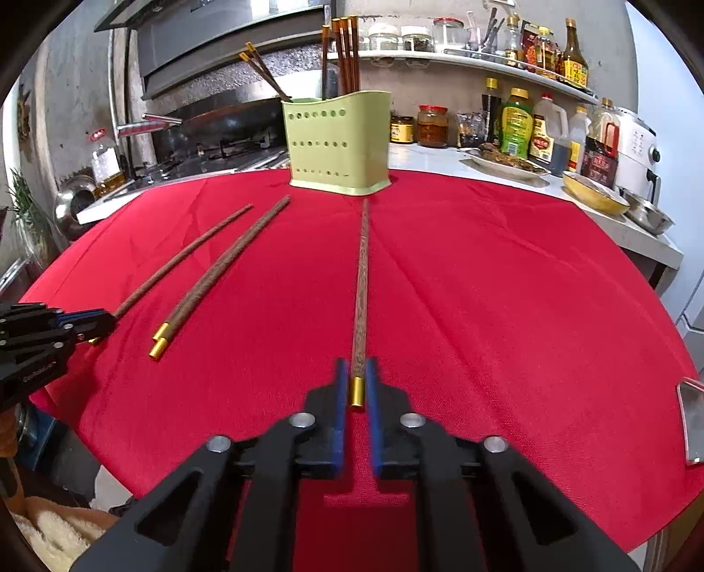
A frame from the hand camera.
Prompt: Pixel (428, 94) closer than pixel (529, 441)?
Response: No

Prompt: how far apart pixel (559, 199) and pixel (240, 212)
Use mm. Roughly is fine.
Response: 523

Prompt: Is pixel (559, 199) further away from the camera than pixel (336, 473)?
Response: Yes

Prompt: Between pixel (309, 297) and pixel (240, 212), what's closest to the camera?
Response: pixel (309, 297)

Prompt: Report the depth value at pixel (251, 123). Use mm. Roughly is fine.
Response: 564

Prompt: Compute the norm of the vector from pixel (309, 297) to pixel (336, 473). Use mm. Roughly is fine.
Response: 132

